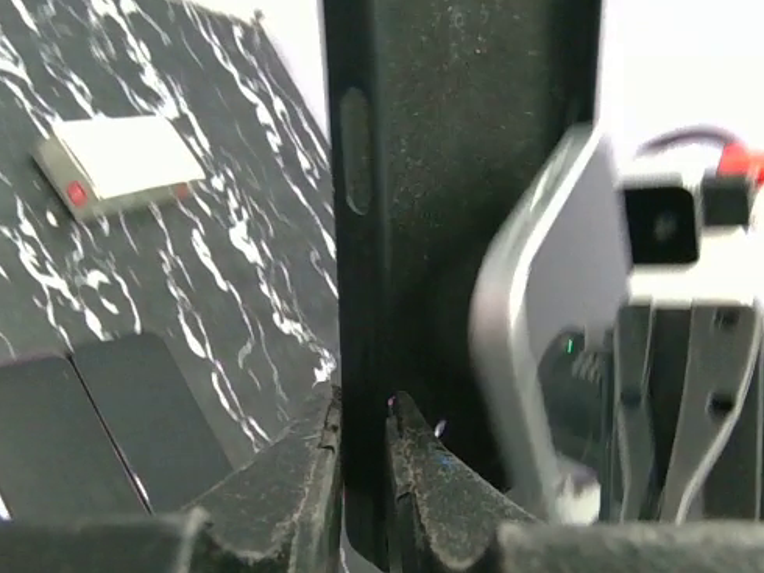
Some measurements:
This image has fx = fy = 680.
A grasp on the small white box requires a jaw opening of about 66 mm.
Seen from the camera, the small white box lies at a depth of 456 mm.
